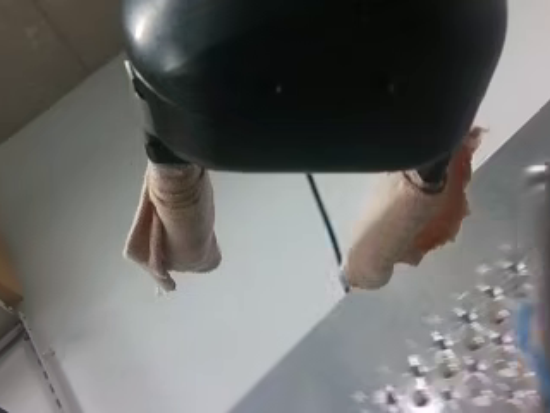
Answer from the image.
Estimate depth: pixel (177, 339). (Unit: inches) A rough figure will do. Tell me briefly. Looking through the camera, pixel (177, 339) is about 47 inches away.
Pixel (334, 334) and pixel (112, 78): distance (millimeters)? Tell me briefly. The estimated distance from pixel (112, 78) to pixel (334, 334) is 1969 millimeters.
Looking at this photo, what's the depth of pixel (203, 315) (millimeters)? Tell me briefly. In camera coordinates, pixel (203, 315) has a depth of 1218 millimeters.
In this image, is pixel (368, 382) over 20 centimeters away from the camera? yes
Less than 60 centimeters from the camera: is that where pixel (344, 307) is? yes
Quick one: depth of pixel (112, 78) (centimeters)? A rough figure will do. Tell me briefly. From where the picture was taken, pixel (112, 78) is about 206 centimeters away.
